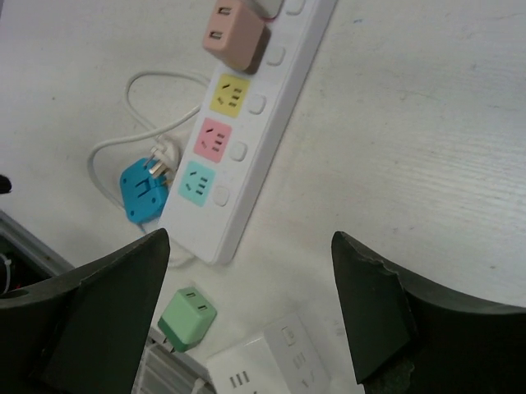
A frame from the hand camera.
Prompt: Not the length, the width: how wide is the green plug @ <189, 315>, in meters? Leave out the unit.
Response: 0.049

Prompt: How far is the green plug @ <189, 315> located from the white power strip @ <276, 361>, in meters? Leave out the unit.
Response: 0.112

